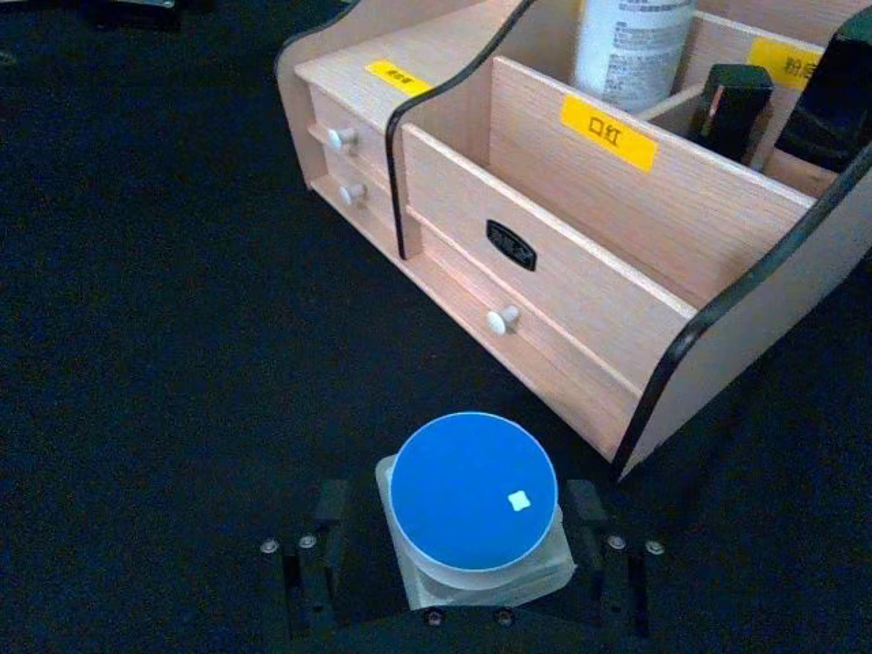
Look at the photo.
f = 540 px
How far does the white facial cleanser bottle at (628,49) lie from the point of view of this shot, in inches? Leave out the unit.
8.6
Planning a pinch grasp on the blue-lidded white jar at (476,491): how wide is it, in inches? Leave out the unit.
2.0
